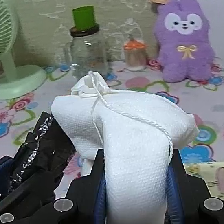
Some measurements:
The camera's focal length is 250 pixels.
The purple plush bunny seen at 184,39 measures 4.9 inches across.
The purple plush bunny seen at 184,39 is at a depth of 22.0 inches.
